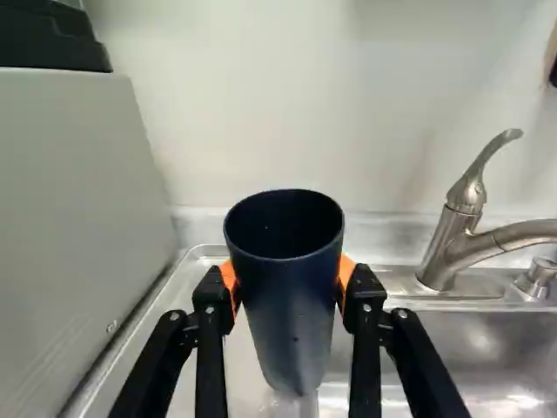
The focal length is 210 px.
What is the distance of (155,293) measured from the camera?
0.34 metres

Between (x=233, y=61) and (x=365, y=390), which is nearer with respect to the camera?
(x=365, y=390)

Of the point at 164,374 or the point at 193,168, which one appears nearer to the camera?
the point at 164,374

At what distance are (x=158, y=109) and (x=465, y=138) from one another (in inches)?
21.10

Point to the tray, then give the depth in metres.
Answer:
[184, 280], 0.382 metres

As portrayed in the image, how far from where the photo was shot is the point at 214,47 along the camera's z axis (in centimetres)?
31.4

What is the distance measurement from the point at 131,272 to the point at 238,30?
38.6 centimetres

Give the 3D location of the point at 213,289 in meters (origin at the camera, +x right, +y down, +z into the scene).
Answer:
(-0.043, 0.043, 0.123)

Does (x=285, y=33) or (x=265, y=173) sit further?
(x=265, y=173)

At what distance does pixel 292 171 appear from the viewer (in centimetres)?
40.2

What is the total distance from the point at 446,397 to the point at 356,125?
1.197ft

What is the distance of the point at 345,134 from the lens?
366 mm

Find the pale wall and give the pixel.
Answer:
(262, 104)

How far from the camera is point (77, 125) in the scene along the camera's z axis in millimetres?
212

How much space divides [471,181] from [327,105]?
0.24m

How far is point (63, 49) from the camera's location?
0.694 feet

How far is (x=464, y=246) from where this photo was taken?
29.8 cm

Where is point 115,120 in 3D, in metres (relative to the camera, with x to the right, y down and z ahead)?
(-0.217, -0.122, 0.261)

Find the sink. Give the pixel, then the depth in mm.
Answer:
(487, 349), 345 mm

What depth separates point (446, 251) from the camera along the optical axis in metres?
0.33

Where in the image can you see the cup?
(291, 334)
